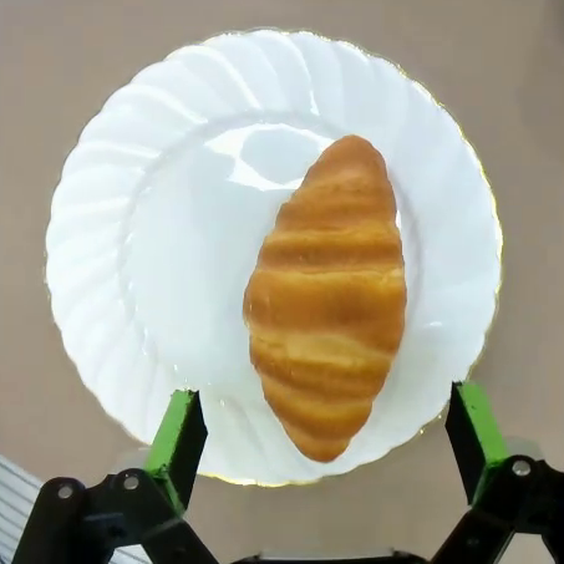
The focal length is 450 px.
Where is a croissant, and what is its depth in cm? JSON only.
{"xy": [325, 295], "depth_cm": 16.8}
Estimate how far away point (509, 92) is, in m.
0.202
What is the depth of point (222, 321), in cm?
21.6
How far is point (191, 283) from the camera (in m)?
0.213
